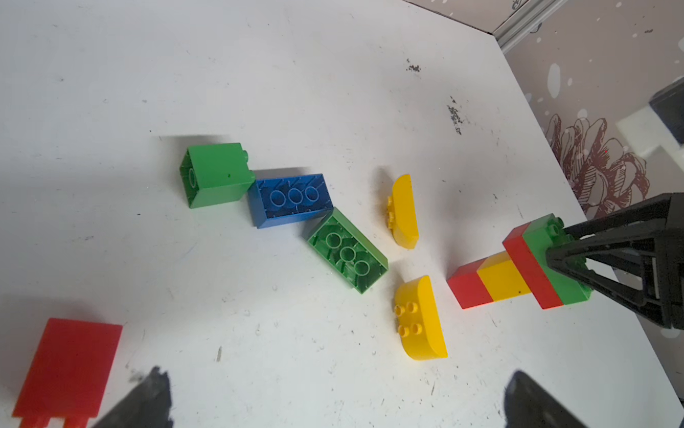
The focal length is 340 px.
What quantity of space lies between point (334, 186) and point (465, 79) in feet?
1.248

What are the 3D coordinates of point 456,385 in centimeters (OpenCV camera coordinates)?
(10.4, 14.6, 32.8)

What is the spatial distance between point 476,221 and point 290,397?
0.308 metres

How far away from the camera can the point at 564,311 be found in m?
0.479

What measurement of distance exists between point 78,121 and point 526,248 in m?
0.355

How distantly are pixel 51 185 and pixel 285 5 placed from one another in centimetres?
30.3

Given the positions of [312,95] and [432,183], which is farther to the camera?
[432,183]

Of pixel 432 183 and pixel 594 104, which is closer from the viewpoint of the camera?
pixel 432 183

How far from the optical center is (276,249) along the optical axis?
0.275m

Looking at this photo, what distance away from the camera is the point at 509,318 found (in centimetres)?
40.7

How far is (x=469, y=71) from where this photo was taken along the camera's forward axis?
601 mm

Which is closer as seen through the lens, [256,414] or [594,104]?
[256,414]

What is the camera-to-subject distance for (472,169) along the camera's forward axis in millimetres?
484

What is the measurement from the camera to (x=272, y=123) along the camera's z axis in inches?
12.50

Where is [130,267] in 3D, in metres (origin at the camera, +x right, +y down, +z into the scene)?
(-0.133, 0.031, 0.215)

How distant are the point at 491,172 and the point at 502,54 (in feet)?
1.198

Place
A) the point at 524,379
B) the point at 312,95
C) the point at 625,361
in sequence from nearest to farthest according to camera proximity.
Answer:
the point at 524,379 → the point at 312,95 → the point at 625,361

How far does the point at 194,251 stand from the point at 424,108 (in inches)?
14.05

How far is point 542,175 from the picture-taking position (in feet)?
1.983

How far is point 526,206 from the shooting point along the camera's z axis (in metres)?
0.532

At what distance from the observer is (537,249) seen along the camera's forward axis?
297 millimetres

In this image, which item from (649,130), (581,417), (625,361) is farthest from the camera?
(625,361)

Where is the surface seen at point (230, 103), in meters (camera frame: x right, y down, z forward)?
(-0.100, -0.093, 0.299)
